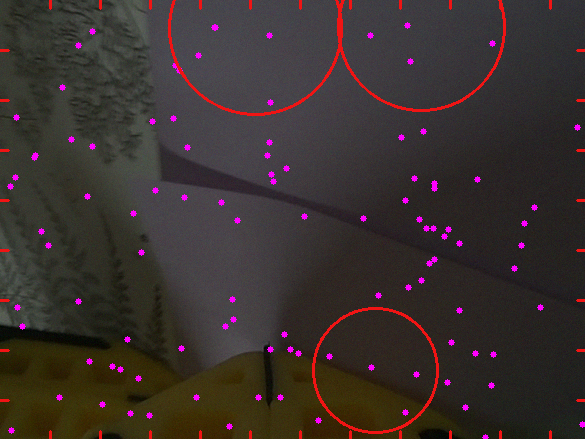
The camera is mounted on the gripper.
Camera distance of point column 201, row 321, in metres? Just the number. 0.117
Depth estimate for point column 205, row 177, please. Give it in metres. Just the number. 0.099
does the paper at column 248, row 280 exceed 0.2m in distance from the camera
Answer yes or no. no
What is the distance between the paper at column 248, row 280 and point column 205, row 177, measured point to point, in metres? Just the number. 0.023
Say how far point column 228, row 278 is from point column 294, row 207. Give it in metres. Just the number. 0.028
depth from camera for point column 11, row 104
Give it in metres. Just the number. 0.150
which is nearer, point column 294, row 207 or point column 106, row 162 point column 294, row 207
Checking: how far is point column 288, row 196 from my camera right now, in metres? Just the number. 0.086
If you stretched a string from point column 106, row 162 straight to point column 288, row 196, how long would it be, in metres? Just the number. 0.061
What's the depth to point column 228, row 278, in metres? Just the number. 0.105
